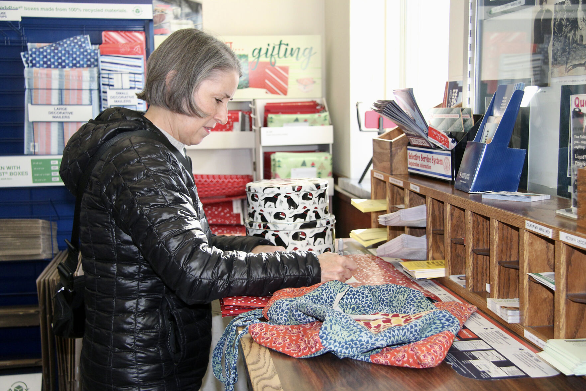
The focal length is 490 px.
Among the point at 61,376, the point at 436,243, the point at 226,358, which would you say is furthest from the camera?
the point at 61,376

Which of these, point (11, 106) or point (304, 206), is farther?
point (11, 106)

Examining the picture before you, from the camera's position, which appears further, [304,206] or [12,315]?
[12,315]

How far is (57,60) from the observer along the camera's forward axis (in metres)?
2.81

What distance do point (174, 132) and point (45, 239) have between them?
1.97 m

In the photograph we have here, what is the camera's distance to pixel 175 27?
380cm

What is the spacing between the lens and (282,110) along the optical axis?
139 inches

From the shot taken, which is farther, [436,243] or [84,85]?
[84,85]

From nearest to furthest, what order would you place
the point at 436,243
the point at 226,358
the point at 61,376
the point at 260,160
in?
1. the point at 226,358
2. the point at 436,243
3. the point at 61,376
4. the point at 260,160

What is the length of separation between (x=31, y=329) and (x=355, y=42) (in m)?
2.78

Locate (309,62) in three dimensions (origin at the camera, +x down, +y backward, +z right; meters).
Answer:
(-1.01, -3.68, 0.12)

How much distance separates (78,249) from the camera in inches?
54.4

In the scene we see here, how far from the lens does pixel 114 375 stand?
1257 mm

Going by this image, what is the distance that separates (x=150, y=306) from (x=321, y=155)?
2279 millimetres

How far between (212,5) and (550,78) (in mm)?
3018

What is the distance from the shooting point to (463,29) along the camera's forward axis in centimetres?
183

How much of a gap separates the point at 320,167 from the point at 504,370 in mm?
2498

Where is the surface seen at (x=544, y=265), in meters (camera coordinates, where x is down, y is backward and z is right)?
(0.16, -1.09, 0.56)

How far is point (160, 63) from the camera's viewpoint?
1279mm

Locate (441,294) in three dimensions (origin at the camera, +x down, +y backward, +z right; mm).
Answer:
(290, -1428, 435)

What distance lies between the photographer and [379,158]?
2029mm

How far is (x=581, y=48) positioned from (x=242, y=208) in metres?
2.46

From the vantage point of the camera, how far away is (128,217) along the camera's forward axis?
110 centimetres
